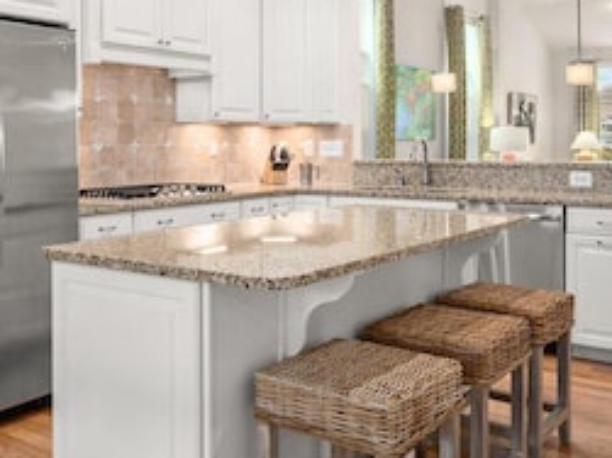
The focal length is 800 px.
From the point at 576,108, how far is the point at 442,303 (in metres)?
11.0

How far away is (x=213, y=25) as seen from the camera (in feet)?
15.5

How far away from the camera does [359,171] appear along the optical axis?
5.64 m

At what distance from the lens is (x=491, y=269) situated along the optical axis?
13.8 feet

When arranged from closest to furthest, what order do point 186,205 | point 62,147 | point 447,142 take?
1. point 62,147
2. point 186,205
3. point 447,142

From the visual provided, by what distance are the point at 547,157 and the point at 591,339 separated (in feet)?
28.8

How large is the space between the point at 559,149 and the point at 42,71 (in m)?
11.2

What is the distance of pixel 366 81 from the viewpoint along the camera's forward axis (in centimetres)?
757

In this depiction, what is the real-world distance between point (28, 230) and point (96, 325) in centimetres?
135

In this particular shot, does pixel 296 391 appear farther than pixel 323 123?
No

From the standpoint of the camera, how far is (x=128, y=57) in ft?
13.6

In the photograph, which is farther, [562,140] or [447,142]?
[562,140]

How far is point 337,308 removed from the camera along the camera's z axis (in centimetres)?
251

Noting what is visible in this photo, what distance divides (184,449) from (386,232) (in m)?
0.98

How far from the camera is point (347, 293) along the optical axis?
2.53m

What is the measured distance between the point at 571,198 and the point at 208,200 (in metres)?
1.96

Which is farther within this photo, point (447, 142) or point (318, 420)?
point (447, 142)

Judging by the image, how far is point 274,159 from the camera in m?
5.62

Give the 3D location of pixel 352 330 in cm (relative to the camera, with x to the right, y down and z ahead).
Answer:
(14, 31, 259)

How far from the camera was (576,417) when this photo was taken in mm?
3581

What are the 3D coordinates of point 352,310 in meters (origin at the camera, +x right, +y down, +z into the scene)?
(0.14, 0.25, 2.58)

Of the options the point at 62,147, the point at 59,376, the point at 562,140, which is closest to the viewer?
the point at 59,376

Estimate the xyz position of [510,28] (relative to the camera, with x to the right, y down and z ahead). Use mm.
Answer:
(2782, -2754, 10777)
